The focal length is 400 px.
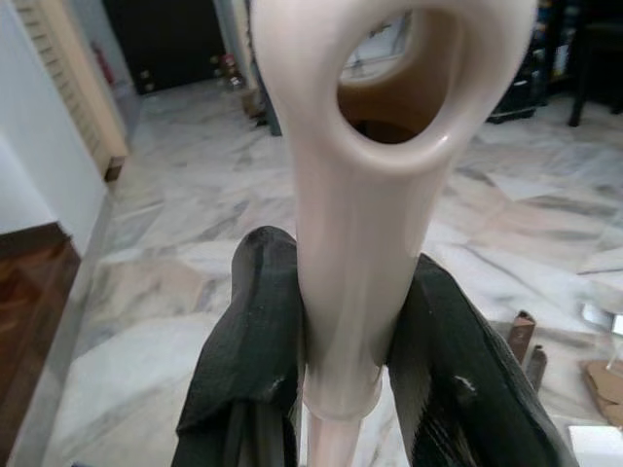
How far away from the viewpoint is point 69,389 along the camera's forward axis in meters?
1.012

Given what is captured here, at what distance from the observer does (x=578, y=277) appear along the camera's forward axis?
106.7cm

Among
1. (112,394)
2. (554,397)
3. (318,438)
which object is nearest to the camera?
(318,438)

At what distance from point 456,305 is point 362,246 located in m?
0.023

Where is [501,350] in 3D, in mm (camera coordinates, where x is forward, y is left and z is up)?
(65, -31, -20)

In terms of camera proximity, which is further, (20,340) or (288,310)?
(20,340)

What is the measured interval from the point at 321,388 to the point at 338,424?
0.026 metres

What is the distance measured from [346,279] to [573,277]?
48.50 inches

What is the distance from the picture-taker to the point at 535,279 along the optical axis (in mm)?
1081

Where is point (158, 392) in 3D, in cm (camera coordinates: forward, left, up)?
(96.1, 37.4, -39.2)

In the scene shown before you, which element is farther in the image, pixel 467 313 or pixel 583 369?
pixel 583 369

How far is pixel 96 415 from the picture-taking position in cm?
93.4

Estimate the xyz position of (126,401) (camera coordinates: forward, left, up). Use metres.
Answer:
(0.954, 0.449, -0.411)

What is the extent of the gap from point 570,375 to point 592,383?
0.040 meters

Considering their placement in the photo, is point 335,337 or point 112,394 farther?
point 112,394

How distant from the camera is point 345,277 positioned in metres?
0.065

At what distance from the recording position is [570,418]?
0.783 meters

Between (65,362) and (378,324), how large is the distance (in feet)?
4.100

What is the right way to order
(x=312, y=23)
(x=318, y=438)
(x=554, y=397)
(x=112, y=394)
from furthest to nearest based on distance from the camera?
(x=112, y=394) > (x=554, y=397) > (x=318, y=438) > (x=312, y=23)

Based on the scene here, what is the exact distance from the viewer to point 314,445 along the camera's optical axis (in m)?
0.120

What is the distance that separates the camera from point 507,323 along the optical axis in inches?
38.33

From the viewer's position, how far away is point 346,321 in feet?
0.237
